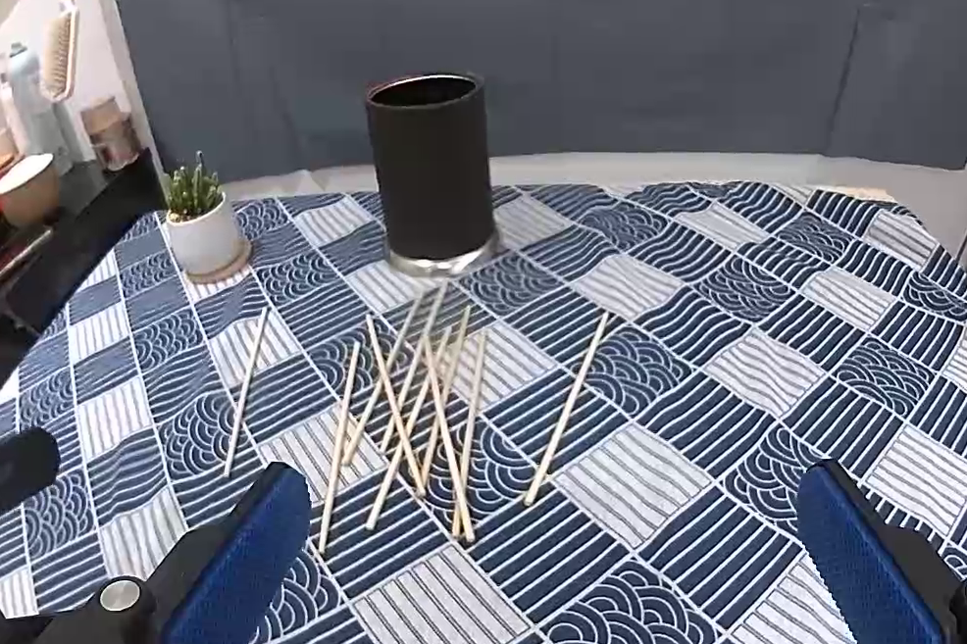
Q1. If you measured straight from the black cylindrical holder at pixel [425, 122] to the small potted plant at pixel [206, 241] with a ruler, what would you get?
A1. 265mm

Q2. Hey, how wide's the black cylindrical holder at pixel [425, 122]?
A2. 99mm

Q3. distance camera the wooden chopstick at pixel [560, 426]
A3. 403mm

